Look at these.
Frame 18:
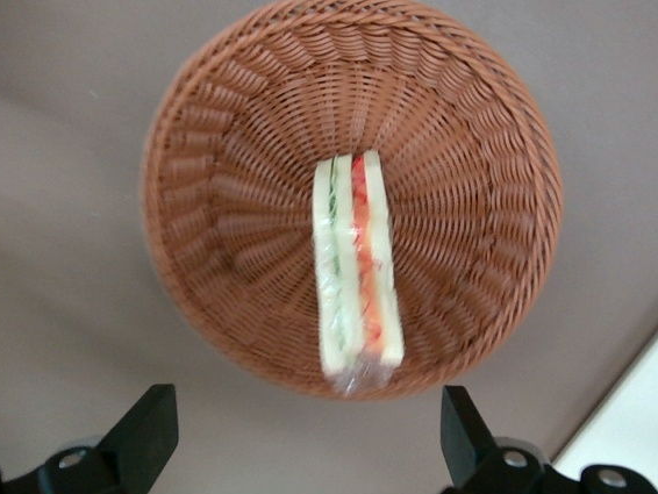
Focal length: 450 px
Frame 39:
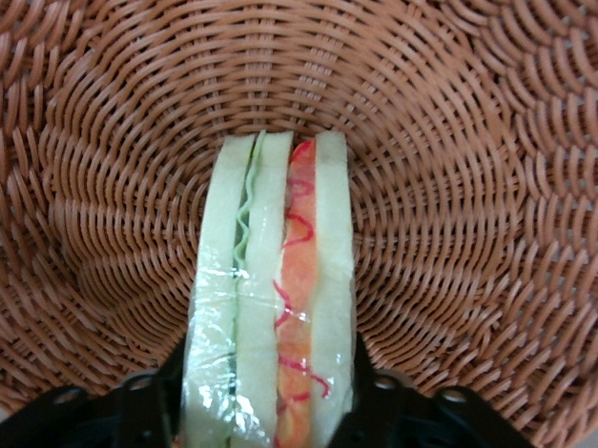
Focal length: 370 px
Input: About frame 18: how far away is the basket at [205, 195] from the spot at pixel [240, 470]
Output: about 29.6 centimetres
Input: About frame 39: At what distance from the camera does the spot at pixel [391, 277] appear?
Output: about 17.4 centimetres
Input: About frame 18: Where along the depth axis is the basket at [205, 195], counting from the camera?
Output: about 35.7 centimetres
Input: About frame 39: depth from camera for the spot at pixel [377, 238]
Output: about 17.0 centimetres
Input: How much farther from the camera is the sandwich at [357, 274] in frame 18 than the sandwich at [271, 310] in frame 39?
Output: 17.1 centimetres
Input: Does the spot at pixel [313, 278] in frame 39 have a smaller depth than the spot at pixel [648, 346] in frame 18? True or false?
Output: true
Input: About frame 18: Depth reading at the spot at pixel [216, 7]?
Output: about 32.7 centimetres
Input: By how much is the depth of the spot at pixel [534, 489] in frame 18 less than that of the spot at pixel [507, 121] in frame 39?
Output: 5.1 centimetres
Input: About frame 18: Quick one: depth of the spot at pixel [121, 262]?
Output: about 40.6 centimetres
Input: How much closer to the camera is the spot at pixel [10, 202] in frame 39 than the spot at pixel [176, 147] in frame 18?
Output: 15.0 centimetres
